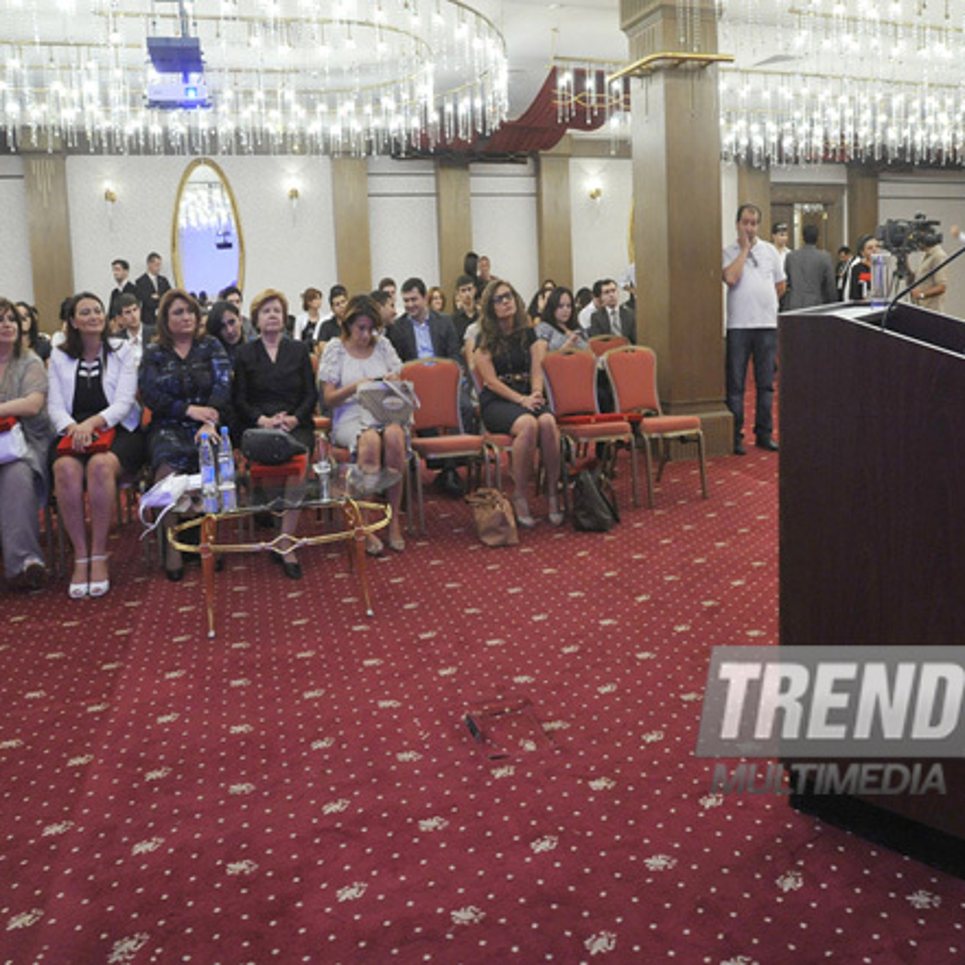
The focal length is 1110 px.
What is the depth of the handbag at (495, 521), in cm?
574.6
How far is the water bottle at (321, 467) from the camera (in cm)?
489.8
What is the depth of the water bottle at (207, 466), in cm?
499.2
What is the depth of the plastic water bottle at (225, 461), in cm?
507.4
